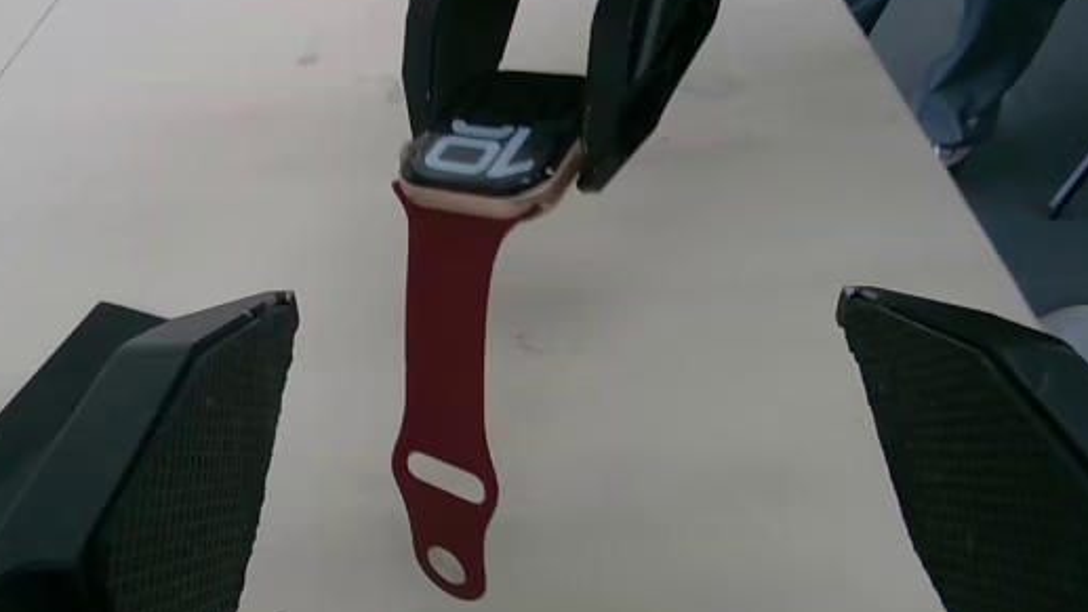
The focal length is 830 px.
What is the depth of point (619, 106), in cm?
15.3
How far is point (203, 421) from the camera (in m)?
0.073
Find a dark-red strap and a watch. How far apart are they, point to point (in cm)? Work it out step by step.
Dark-red strap: pixel (451, 247), depth ≈ 16.3 cm
Watch: pixel (497, 162), depth ≈ 16.1 cm
Gap across the image ≈ 1.9 cm
Depth gap = 16.3 - 16.1 = 0.2 cm
Distance = √(gap across the image² + depth gap²) = √(1.9² + 0.2²) = 1.9 cm
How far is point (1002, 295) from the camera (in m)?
0.262
